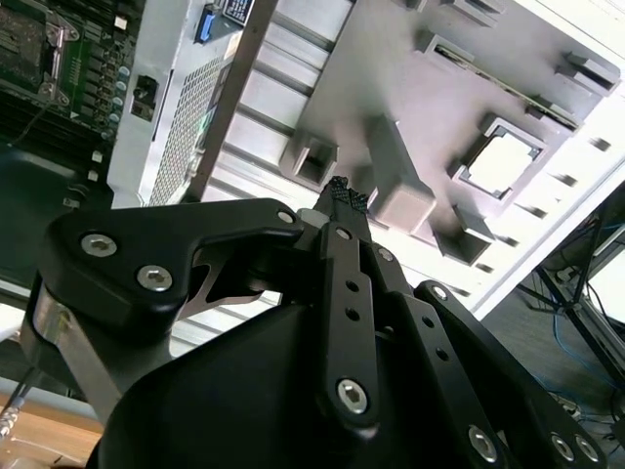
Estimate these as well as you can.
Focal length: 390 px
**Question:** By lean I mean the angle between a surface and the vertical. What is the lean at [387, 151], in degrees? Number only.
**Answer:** 3

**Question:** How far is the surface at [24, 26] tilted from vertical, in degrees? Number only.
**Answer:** 86

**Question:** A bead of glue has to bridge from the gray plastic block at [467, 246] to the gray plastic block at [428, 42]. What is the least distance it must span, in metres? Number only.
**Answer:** 0.126

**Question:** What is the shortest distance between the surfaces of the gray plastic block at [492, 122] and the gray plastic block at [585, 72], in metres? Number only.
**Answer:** 0.047

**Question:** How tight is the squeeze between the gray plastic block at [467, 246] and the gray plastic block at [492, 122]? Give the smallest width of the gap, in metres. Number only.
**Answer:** 0.071

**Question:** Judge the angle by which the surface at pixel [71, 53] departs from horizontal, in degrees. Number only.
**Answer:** 3

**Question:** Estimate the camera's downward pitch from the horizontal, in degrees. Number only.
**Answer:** 55

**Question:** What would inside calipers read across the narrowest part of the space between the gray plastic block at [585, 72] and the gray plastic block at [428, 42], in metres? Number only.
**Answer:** 0.072

